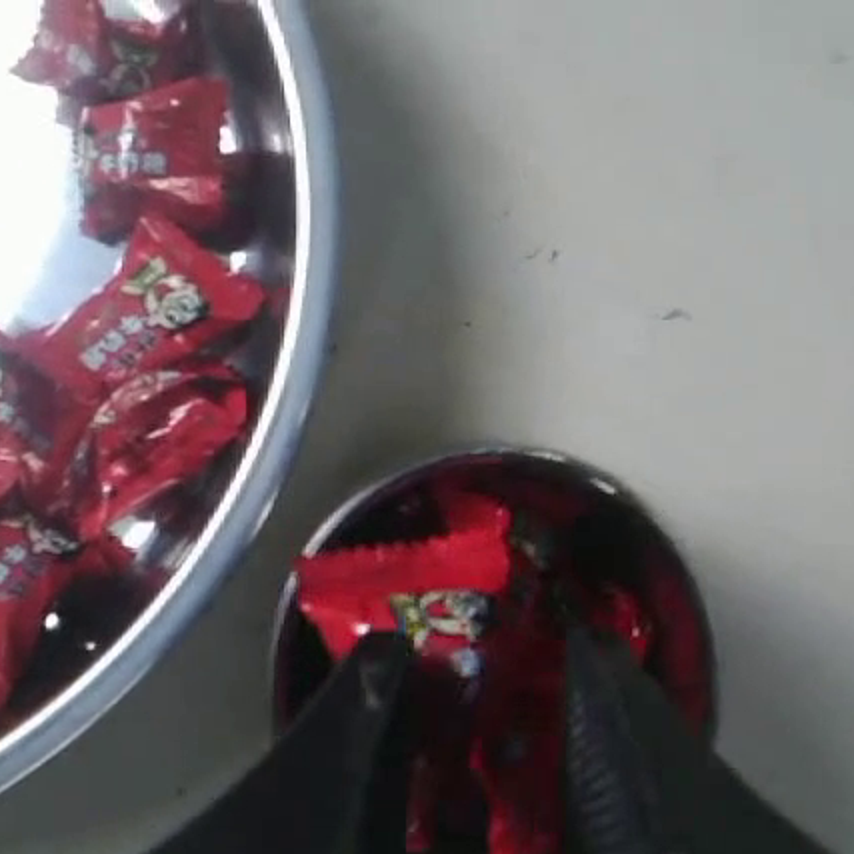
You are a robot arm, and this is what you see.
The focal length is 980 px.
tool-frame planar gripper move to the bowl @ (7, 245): 10.3 cm to the left; 3.6 cm up
